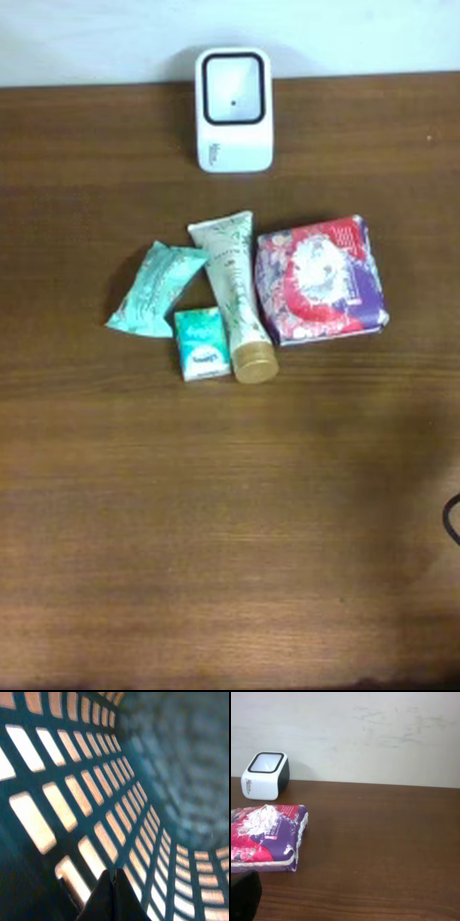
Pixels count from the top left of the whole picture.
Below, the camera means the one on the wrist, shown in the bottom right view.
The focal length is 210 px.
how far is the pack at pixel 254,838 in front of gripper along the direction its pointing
6.8 inches

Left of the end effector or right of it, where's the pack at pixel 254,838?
Left

